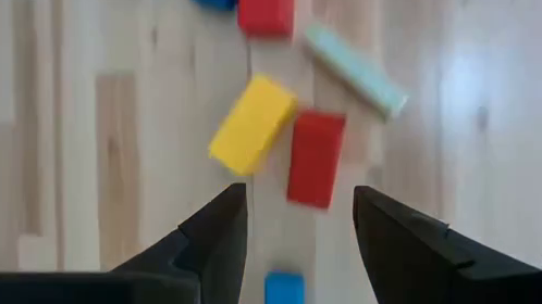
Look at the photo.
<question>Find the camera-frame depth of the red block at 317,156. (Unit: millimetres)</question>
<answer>223 millimetres.</answer>
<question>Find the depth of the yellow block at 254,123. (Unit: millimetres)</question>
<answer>217 millimetres.</answer>
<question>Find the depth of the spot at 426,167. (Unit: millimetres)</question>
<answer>221 millimetres.</answer>
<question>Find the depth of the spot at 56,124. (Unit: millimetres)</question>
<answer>292 millimetres.</answer>
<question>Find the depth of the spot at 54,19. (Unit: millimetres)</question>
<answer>287 millimetres.</answer>
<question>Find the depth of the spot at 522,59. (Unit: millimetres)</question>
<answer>204 millimetres.</answer>
